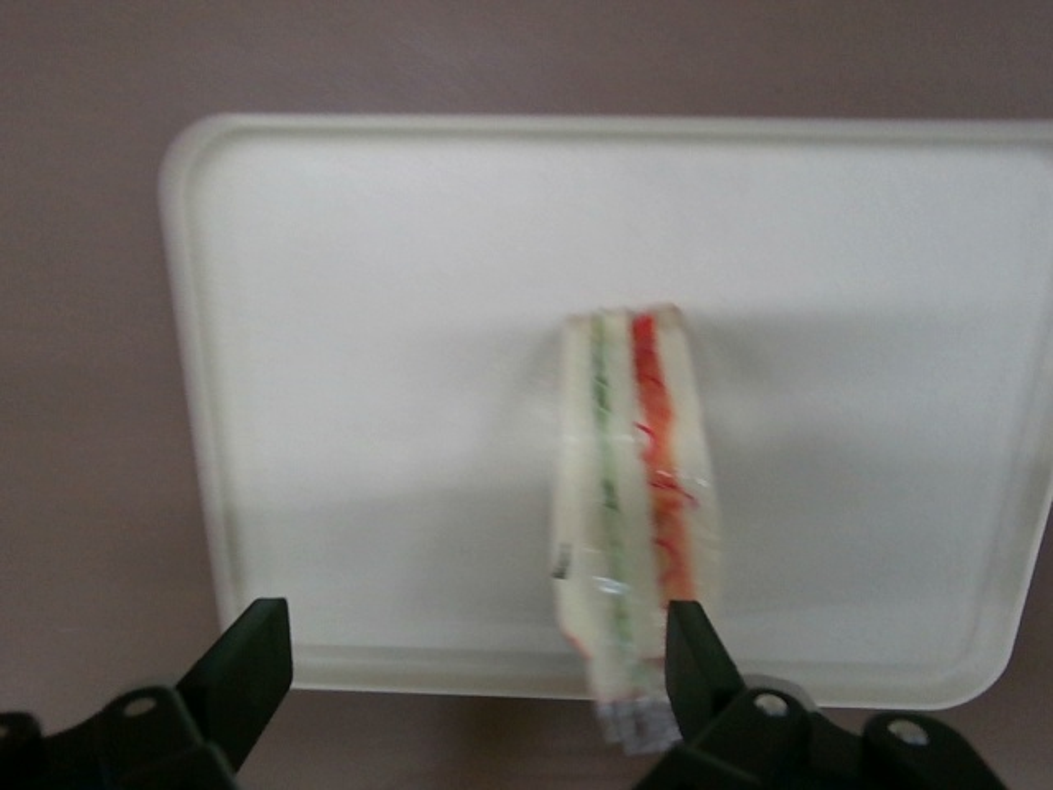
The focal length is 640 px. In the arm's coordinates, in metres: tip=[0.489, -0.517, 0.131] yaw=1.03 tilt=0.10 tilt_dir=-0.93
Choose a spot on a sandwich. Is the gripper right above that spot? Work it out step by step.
Sandwich: pixel (635, 527)
Spot straight below the gripper: (512, 446)
Error right in the picture ≈ 0.045 m
Error up in the picture ≈ -0.001 m
Picture right, in the arm's axes = (cos(yaw), sin(yaw)) = (cos(1.03), sin(1.03)) = (0.515, 0.857)
Picture up, in the arm's axes = (-sin(yaw), cos(yaw)) = (-0.857, 0.515)
Move = error right × picture right + error up × picture up = 0.045 × (0.515, 0.857) + (-0.001) × (-0.857, 0.515) = (0.024, 0.038) m
Goal = tip + move = (0.489, -0.517) + (0.024, 0.038) = (0.513, -0.479) m
Length of the move = √(0.024² + 0.038²) = 0.045 m
Lined up (within 0.02 m)? 0.045 ≥ 0.02, so no
